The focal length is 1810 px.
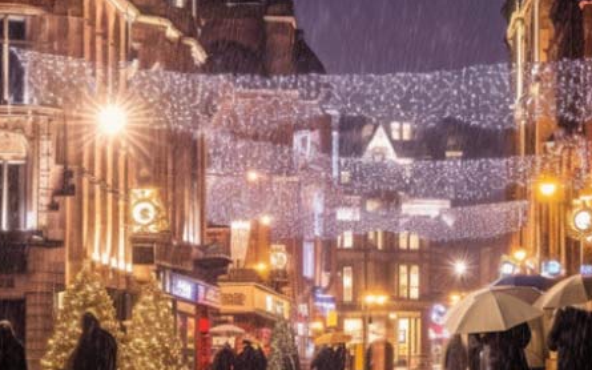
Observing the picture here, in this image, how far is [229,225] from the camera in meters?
76.0

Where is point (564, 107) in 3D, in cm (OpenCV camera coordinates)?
(1156, -335, 7813)

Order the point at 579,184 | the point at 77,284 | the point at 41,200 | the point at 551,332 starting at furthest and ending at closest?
the point at 579,184
the point at 41,200
the point at 77,284
the point at 551,332

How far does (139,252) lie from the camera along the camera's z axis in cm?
3989

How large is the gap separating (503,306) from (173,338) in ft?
56.0

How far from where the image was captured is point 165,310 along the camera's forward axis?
36.6 metres

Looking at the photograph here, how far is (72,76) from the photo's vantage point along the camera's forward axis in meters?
43.4

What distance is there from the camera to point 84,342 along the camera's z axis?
968 inches

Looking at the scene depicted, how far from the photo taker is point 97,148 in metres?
47.0

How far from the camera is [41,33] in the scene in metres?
42.9

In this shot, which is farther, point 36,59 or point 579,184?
point 579,184

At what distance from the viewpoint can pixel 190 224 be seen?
6074cm

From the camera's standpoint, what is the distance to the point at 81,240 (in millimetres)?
44164

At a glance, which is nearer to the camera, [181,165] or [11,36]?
[11,36]

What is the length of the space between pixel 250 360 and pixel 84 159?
700cm

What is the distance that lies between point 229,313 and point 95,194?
78.9 feet

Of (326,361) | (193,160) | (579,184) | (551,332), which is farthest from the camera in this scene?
(579,184)

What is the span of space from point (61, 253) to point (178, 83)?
536 inches

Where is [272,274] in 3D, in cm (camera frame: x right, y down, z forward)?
(-106, 396, 7977)

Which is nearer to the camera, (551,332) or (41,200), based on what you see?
(551,332)

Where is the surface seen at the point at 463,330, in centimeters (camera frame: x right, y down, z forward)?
(189, 164, 2042)

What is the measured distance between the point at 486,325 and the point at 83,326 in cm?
651

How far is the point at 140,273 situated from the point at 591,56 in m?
38.8
